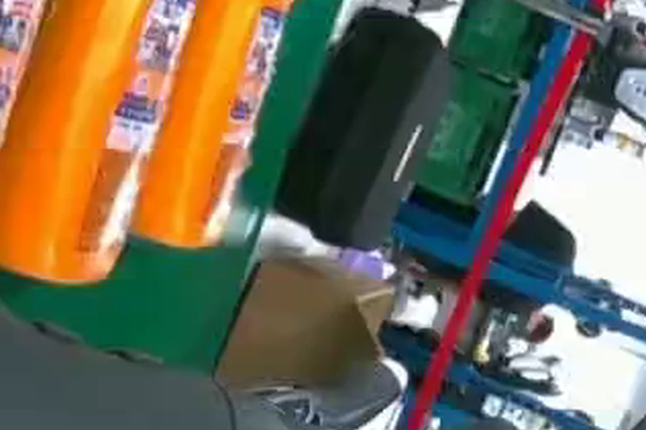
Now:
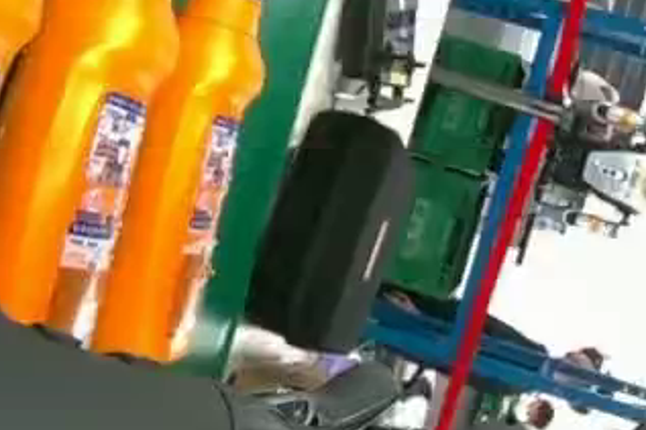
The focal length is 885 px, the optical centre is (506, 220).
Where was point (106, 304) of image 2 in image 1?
[147, 186]
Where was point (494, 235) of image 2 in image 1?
[521, 145]
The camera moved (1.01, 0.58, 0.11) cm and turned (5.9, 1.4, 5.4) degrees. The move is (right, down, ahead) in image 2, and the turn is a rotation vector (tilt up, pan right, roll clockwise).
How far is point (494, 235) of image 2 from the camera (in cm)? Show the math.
Same point in image 1: (521, 145)
Lens distortion: small
Corrected for the turn = (521, 145) rotated by (-5.9, -1.4, -5.4) degrees = (497, 236)
Shift in x = 497 − 494 = 3 px, too small to triangulate
Estimated depth ≈ 310.5 cm
